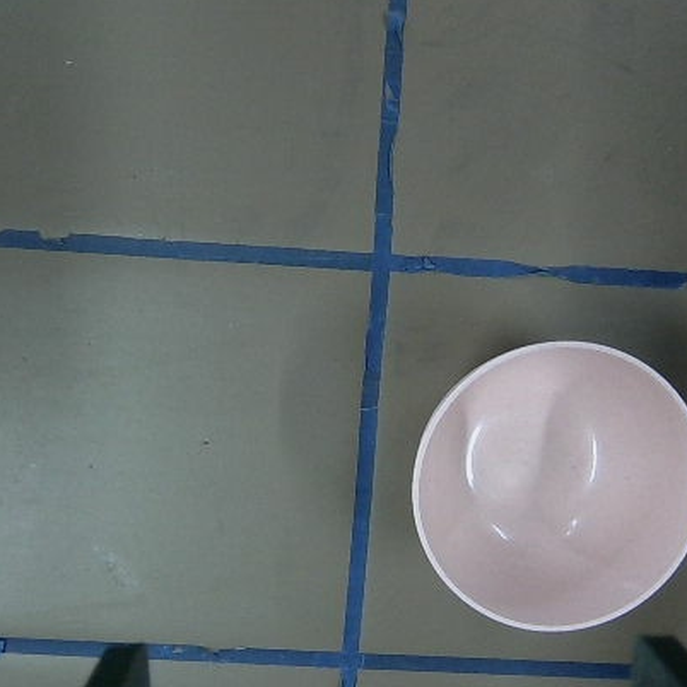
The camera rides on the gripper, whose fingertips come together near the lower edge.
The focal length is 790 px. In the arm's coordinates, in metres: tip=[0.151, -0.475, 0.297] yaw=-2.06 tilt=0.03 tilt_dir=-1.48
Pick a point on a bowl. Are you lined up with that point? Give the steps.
Bowl: at (563, 482)
Spot straight below the gripper: (335, 435)
Gap right in the picture ≈ 0.131 m
Gap up in the picture ≈ -0.030 m
Picture right, in the arm's axes = (cos(yaw), sin(yaw)) = (cos(-2.06), sin(-2.06)) = (-0.470, -0.883)
Picture up, in the arm's axes = (-sin(yaw), cos(yaw)) = (0.883, -0.470)
Move = gap right × picture right + gap up × picture up = 0.131 × (-0.470, -0.883) + (-0.030) × (0.883, -0.470) = (-0.088, -0.102) m
Target = tip + move = (0.151, -0.475) + (-0.088, -0.102) = (0.063, -0.577) m
Distance to move = √((-0.088)² + (-0.102)²) = 0.135 m
Lined up (within 0.02 m)? 0.135 ≥ 0.02, so no
